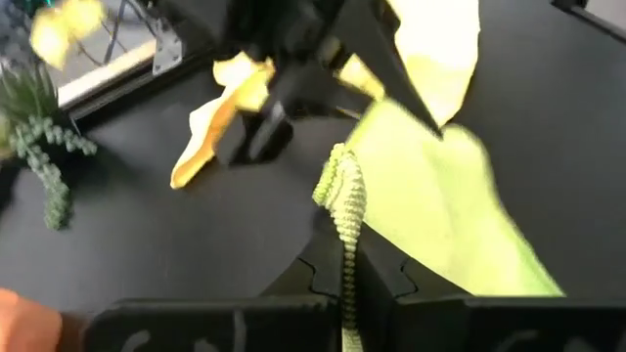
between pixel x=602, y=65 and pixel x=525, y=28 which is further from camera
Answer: Given pixel x=602, y=65 and pixel x=525, y=28, the farther one from the lens is pixel x=525, y=28.
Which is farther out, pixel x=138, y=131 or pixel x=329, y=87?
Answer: In terms of distance to the camera, between pixel x=138, y=131 and pixel x=329, y=87 the larger belongs to pixel x=138, y=131.
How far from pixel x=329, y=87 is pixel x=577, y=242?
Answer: The segment joining pixel x=577, y=242 and pixel x=329, y=87 has a length of 175 millimetres.
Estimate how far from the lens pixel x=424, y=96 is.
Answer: The distance between the lens and pixel x=424, y=96 is 273 millimetres.
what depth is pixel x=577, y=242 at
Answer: Looking through the camera, pixel x=577, y=242 is about 188 millimetres away.
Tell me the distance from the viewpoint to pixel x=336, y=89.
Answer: The range from the camera to pixel x=336, y=89 is 176 millimetres.
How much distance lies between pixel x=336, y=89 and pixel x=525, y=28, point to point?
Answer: A straight line from pixel x=336, y=89 to pixel x=525, y=28 would be 231 millimetres long.
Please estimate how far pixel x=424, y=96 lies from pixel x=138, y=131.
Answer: The Euclidean distance from pixel x=424, y=96 to pixel x=138, y=131 measures 365 millimetres.
